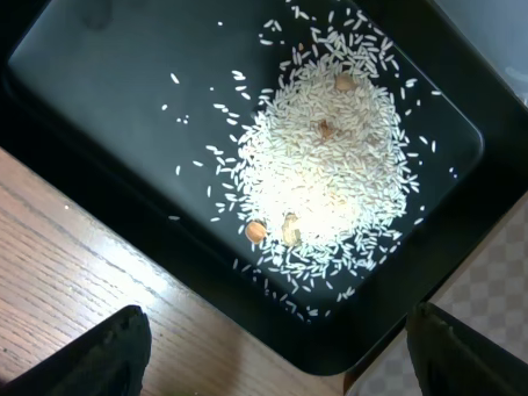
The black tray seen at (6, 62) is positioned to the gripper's left.
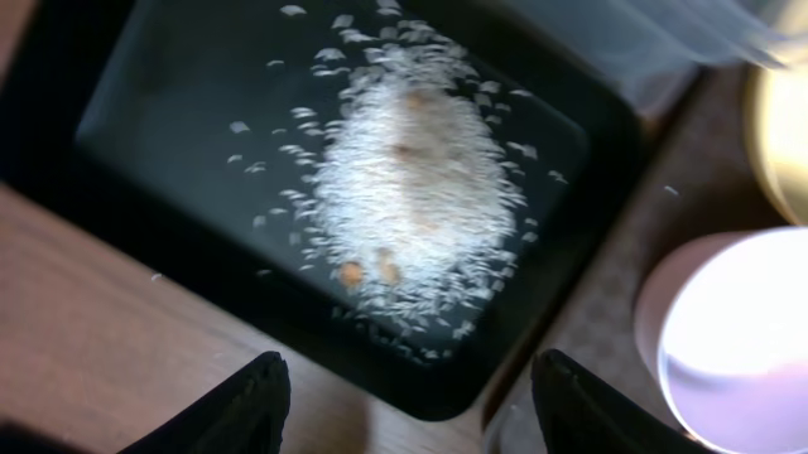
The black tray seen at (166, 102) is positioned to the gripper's left.
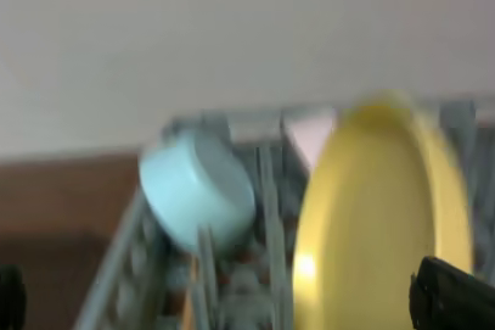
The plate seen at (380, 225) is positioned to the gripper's right.
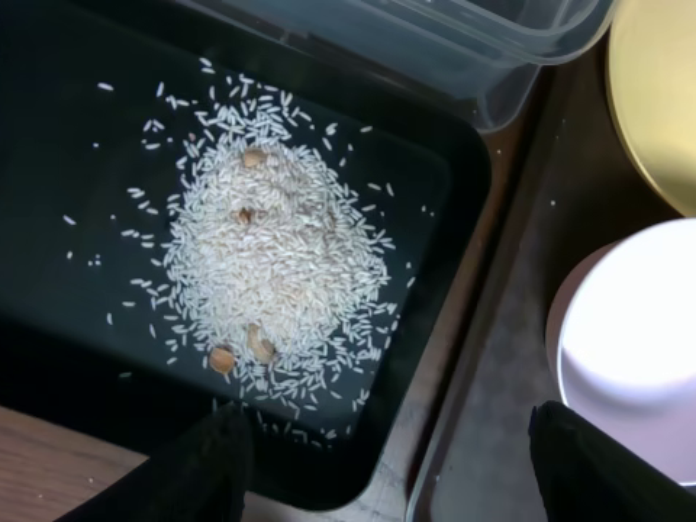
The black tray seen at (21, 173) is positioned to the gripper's left.
